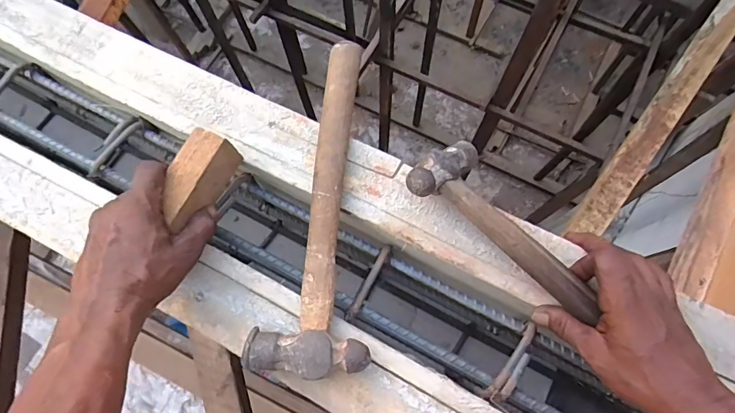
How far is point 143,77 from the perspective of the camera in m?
0.48

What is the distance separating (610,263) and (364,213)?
0.707 ft

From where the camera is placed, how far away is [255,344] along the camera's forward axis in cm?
37.3

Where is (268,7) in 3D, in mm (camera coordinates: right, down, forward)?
(-480, -968, 2143)

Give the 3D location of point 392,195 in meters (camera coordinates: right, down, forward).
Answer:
(0.025, -0.011, 0.433)

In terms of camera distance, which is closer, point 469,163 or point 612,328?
point 612,328

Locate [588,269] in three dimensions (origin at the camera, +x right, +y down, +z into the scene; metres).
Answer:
(0.187, 0.054, 0.373)

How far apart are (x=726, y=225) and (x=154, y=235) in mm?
879

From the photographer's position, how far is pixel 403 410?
38.0 cm

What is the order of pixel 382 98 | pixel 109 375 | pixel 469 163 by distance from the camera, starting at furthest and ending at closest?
pixel 382 98
pixel 469 163
pixel 109 375

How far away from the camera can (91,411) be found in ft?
0.83

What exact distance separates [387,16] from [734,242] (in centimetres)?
151.9

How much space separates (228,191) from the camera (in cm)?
45.9

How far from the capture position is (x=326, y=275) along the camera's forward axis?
39.2cm

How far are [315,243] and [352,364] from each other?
10.9 cm

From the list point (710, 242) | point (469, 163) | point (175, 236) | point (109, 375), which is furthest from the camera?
point (710, 242)

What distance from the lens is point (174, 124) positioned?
1.536ft

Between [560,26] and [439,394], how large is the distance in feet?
7.92

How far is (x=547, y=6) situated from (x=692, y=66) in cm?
73.1

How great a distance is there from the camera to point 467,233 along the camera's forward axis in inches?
16.52

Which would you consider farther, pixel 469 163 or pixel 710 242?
pixel 710 242

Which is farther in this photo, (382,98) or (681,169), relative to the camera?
(382,98)

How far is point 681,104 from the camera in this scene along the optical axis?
803 mm
